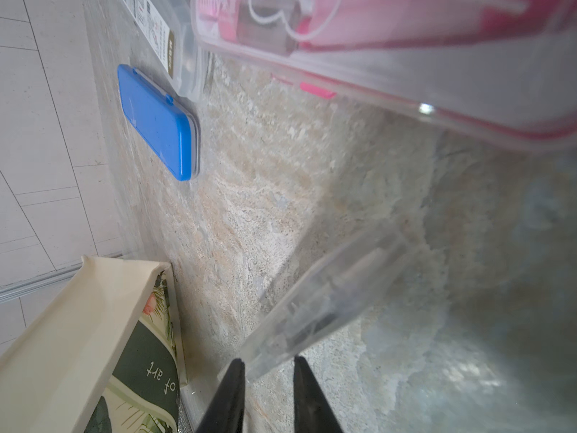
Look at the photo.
From where the picture was taken, the point at <121, 135> is about 371 millimeters away.
The segment joining the point at <340, 374> and the point at <144, 241> has a length of 441 millimeters.
The distance between the camera and the point at <141, 184> comes out to 348 millimeters.
Measured from the camera, the point at <340, 374> is 128 millimeters away.
The picture puts the point at <144, 241> at a depth of 443 millimeters.
The actual distance between the point at <219, 61> and the point at <141, 184> is close to 280 millimeters.
